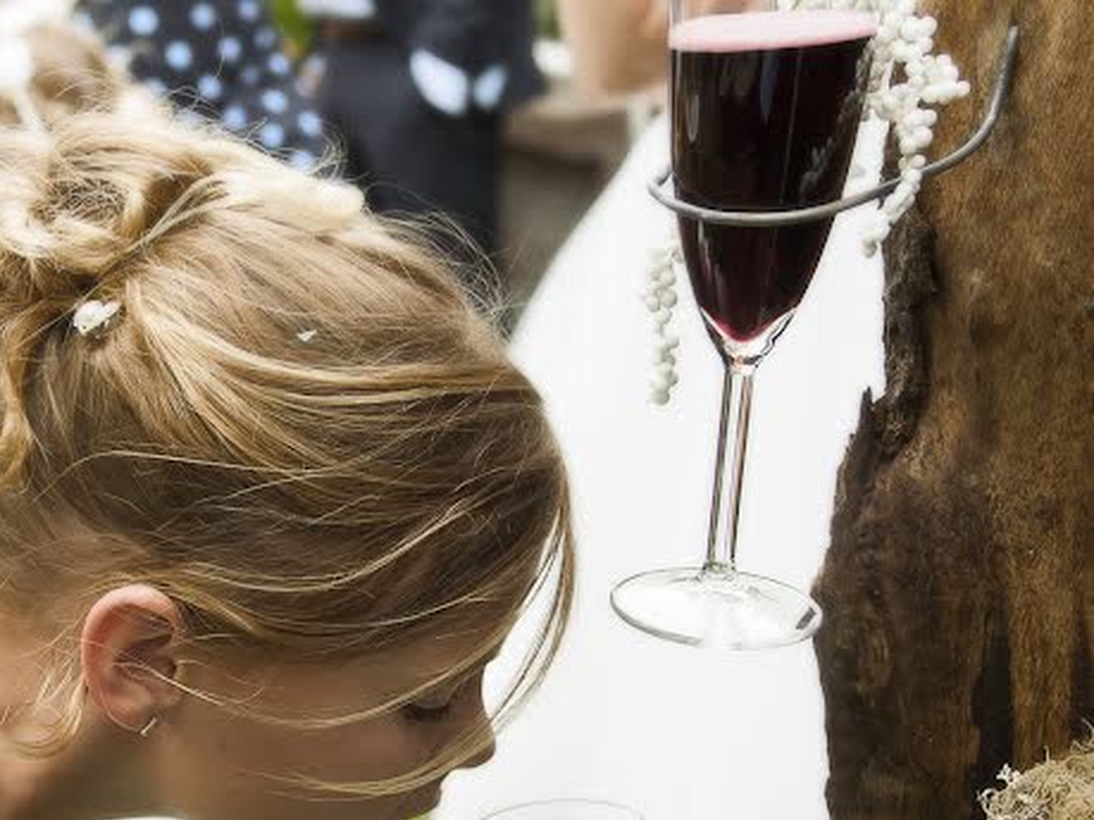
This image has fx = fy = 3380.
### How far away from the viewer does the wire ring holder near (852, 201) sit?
It's about 104.9 centimetres away.

